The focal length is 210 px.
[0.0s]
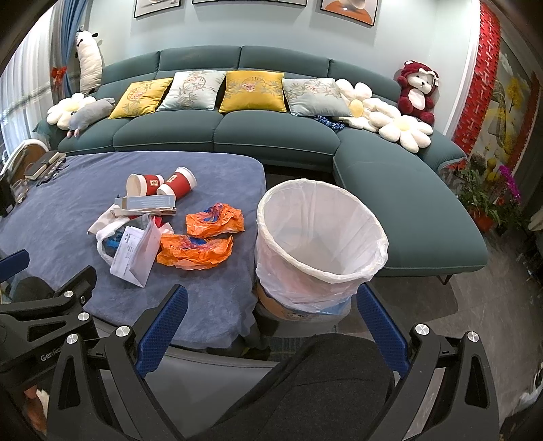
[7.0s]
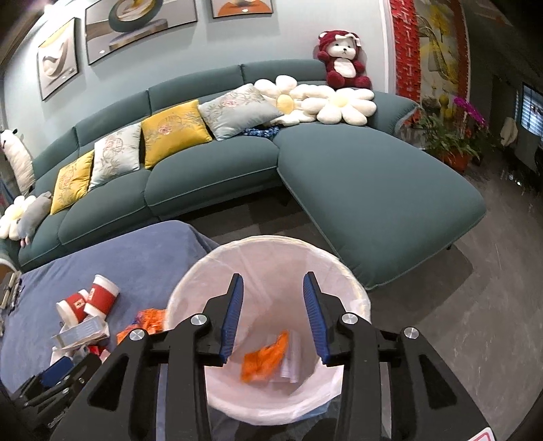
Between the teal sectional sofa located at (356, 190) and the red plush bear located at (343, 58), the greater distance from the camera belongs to the red plush bear.
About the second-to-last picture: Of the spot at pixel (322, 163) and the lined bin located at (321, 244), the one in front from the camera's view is the lined bin located at (321, 244).
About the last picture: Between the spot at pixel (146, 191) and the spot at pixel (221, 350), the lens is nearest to the spot at pixel (221, 350).
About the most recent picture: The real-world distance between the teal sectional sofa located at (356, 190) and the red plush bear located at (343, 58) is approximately 1489mm.
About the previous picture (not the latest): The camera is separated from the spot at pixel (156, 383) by 198mm.
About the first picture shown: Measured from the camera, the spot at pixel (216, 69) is 1266mm away.
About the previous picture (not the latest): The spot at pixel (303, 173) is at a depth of 1413mm.
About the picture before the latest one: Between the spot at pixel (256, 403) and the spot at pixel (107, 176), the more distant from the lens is the spot at pixel (107, 176).
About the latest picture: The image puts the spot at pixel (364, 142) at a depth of 896mm.
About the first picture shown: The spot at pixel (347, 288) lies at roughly 305mm from the camera.
